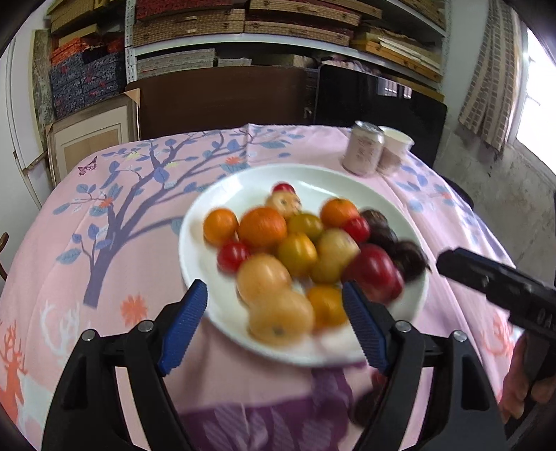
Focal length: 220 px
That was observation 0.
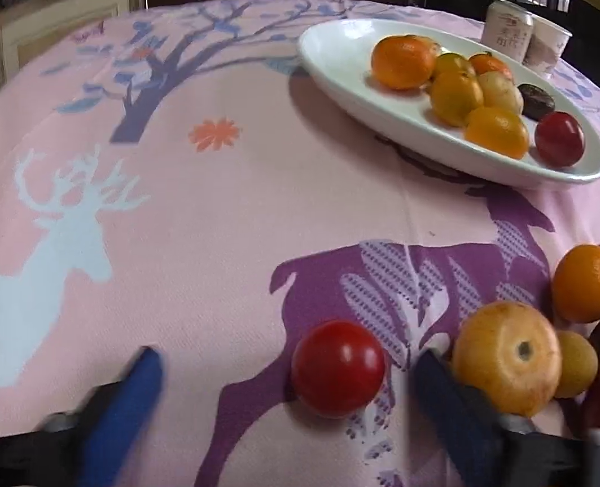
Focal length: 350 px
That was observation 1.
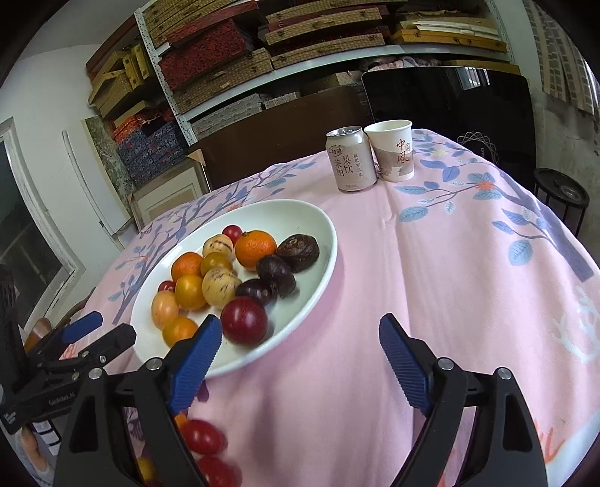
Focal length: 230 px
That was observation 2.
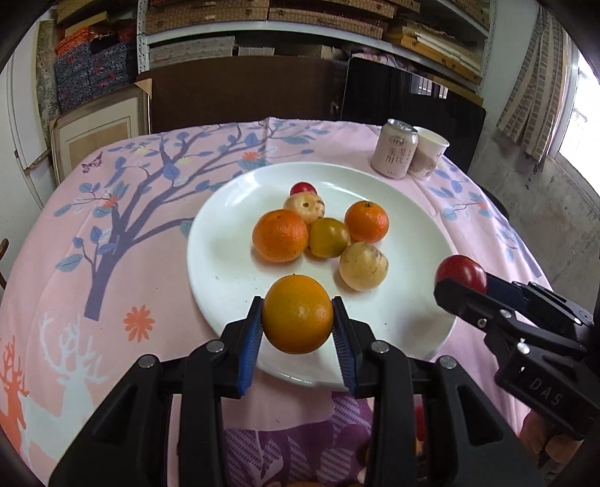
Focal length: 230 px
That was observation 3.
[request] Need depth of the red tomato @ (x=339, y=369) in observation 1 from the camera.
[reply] About 92 mm from the camera.
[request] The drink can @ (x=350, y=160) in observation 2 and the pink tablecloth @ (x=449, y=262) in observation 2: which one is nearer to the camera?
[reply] The pink tablecloth is closer.
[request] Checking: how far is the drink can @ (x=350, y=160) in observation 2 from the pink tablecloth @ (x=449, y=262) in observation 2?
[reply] It comes to 196 mm.
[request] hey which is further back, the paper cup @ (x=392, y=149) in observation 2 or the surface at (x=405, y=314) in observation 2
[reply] The paper cup @ (x=392, y=149) in observation 2 is deeper.
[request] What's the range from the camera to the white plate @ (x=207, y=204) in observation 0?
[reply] It's 228 mm away.
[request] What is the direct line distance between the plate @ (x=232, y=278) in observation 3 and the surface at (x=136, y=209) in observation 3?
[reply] Approximately 174 mm.
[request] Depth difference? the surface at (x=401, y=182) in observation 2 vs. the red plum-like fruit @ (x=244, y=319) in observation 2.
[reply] My estimate is 146 mm.
